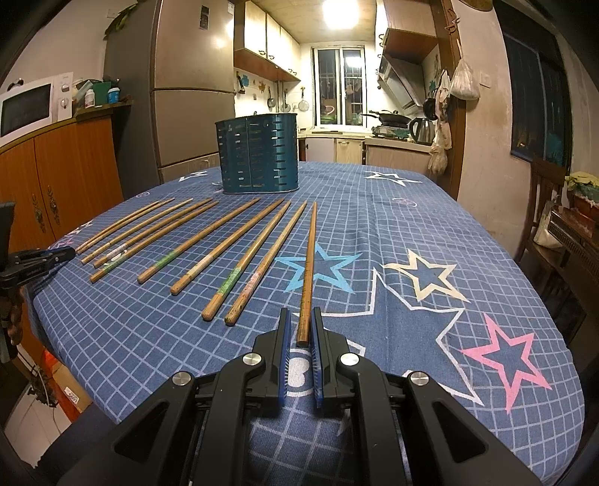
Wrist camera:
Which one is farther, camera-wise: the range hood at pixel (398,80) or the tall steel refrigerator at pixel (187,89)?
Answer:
The range hood.
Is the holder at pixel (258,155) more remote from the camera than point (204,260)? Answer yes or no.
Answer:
Yes.
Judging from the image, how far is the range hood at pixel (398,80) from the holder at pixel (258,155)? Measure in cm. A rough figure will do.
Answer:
About 221 cm.
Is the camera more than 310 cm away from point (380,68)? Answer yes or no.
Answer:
No.
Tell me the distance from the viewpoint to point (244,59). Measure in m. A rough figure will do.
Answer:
About 1.60 m.
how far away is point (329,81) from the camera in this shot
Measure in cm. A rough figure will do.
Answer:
About 272 cm.
